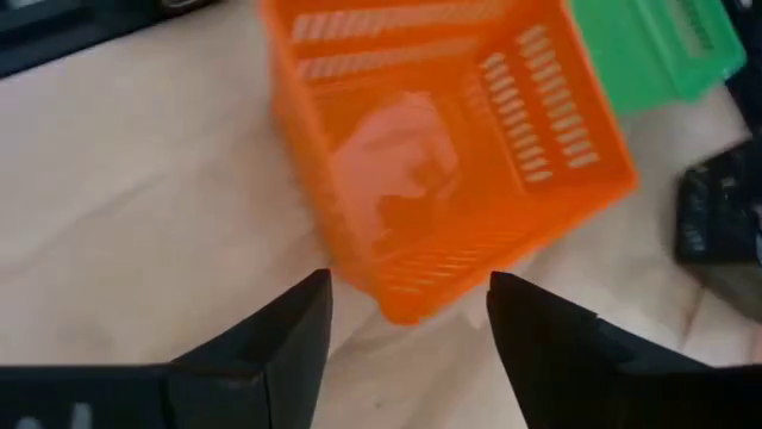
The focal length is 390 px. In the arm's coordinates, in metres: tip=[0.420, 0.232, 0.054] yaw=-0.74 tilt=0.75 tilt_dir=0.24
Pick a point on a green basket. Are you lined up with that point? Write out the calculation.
Green basket: pixel (657, 60)
Spot straight below the gripper: (334, 292)
Error right in the picture ≈ 0.180 m
Error up in the picture ≈ 0.136 m
Picture right, in the arm's axes = (cos(yaw), sin(yaw)) = (cos(-0.74), sin(-0.74)) = (0.738, -0.674)
Picture up, in the arm's axes = (-sin(yaw), cos(yaw)) = (0.674, 0.738)
Move = error right × picture right + error up × picture up = 0.180 × (0.738, -0.674) + 0.136 × (0.674, 0.738) = (0.225, -0.021) m
Target = tip + move = (0.420, 0.232) + (0.225, -0.021) = (0.645, 0.211) m
Distance to move = √(0.225² + (-0.021)²) = 0.226 m
Lined up (within 0.02 m)? 0.226 ≥ 0.02, so no
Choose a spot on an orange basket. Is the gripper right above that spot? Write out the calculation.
Orange basket: pixel (441, 105)
Spot straight below the gripper: (334, 292)
Error right in the picture ≈ 0.056 m
Error up in the picture ≈ 0.099 m
Picture right, in the arm's axes = (cos(yaw), sin(yaw)) = (cos(-0.74), sin(-0.74)) = (0.738, -0.674)
Picture up, in the arm's axes = (-sin(yaw), cos(yaw)) = (0.674, 0.738)
Move = error right × picture right + error up × picture up = 0.056 × (0.738, -0.674) + 0.099 × (0.674, 0.738) = (0.108, 0.035) m
Target = tip + move = (0.420, 0.232) + (0.108, 0.035) = (0.528, 0.267) m
Distance to move = √(0.108² + 0.035²) = 0.114 m
Lined up (within 0.02 m)? 0.114 ≥ 0.02, so no
